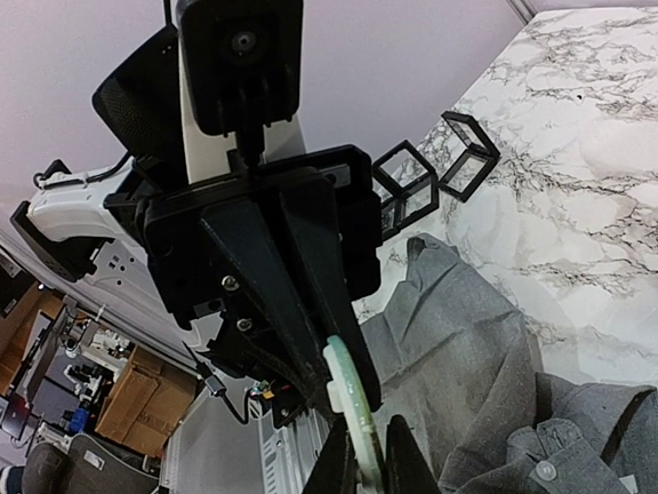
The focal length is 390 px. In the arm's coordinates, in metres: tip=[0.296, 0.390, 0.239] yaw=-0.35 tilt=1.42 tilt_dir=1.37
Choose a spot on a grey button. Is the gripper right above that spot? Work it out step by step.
Grey button: pixel (544, 469)
Going straight down, the gripper lands at: (547, 483)
Error right in the picture ≈ -0.001 m
Error up in the picture ≈ 0.007 m
Picture right, in the arm's axes = (cos(yaw), sin(yaw)) = (cos(-0.35), sin(-0.35)) = (0.939, -0.343)
Picture up, in the arm's axes = (-sin(yaw), cos(yaw)) = (0.343, 0.939)
Move = error right × picture right + error up × picture up = -0.001 × (0.939, -0.343) + 0.007 × (0.343, 0.939) = (0.001, 0.007) m
New position = tip + move = (0.296, 0.390) + (0.001, 0.007) = (0.297, 0.397) m
Length of the move = √(0.001² + 0.007²) = 0.007 m
Lined up (within 0.02 m)? 0.007 < 0.02, so yes
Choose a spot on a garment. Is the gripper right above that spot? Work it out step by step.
Garment: pixel (491, 443)
Going straight down, the gripper lands at: (547, 483)
Error right in the picture ≈ -0.041 m
Error up in the picture ≈ 0.045 m
Picture right, in the arm's axes = (cos(yaw), sin(yaw)) = (cos(-0.35), sin(-0.35)) = (0.939, -0.343)
Picture up, in the arm's axes = (-sin(yaw), cos(yaw)) = (0.343, 0.939)
Move = error right × picture right + error up × picture up = -0.041 × (0.939, -0.343) + 0.045 × (0.343, 0.939) = (-0.023, 0.056) m
New position = tip + move = (0.296, 0.390) + (-0.023, 0.056) = (0.273, 0.446) m
Length of the move = √((-0.023)² + 0.056²) = 0.061 m
Lined up (within 0.02 m)? 0.061 ≥ 0.02, so no
